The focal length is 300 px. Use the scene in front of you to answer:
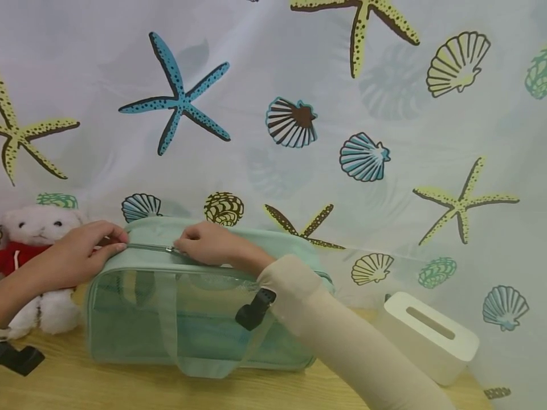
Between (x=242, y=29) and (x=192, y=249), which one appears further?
(x=242, y=29)

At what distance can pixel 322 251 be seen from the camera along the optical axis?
2.254ft

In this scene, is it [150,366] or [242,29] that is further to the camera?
[150,366]

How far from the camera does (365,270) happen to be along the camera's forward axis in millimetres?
713

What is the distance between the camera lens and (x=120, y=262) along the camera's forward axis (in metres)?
0.414

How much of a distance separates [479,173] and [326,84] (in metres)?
0.355

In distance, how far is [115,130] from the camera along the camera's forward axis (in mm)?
537

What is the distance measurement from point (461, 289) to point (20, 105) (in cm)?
97.0

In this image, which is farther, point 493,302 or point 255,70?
point 493,302

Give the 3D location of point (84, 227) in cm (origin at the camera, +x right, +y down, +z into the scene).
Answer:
(-24.5, 3.2, 38.6)

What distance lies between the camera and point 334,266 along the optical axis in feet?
2.326

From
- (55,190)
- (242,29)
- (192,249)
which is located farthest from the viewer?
(55,190)

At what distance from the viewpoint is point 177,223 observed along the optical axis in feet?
1.569

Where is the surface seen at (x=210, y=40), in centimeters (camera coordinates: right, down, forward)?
(-9.9, -28.5, 47.0)

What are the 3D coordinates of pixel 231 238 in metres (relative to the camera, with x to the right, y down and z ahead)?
(-0.056, 0.048, 0.397)

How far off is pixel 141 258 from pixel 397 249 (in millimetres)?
528

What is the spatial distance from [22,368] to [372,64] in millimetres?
655

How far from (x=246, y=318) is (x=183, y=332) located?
0.704 ft

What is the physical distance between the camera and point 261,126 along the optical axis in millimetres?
536

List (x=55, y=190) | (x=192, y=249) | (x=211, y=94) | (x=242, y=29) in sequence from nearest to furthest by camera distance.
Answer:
(x=192, y=249)
(x=242, y=29)
(x=211, y=94)
(x=55, y=190)

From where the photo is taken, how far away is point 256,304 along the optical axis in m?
0.358

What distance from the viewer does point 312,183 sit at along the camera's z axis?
0.596 metres

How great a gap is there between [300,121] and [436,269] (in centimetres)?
49.5
